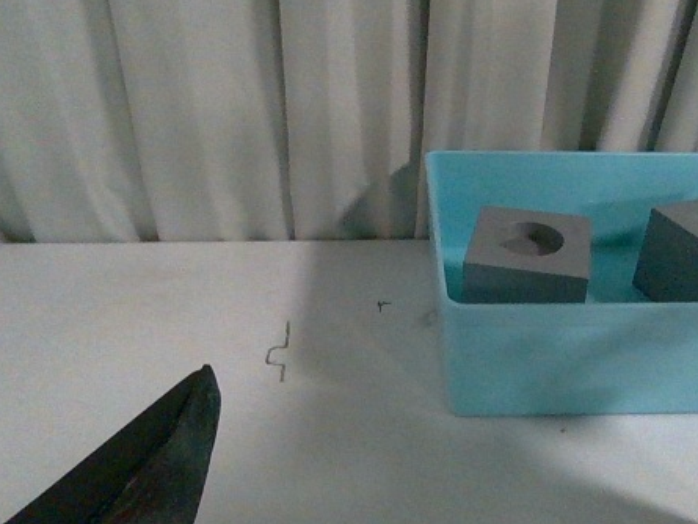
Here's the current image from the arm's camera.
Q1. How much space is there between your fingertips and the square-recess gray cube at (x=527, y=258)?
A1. 14 inches

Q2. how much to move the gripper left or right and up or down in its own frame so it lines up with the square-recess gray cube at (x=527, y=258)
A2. right: 3 inches, down: 6 inches

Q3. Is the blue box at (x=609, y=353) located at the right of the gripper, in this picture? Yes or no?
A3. yes

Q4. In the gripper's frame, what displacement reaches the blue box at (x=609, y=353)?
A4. right: 5 inches, down: 8 inches, forward: 9 inches

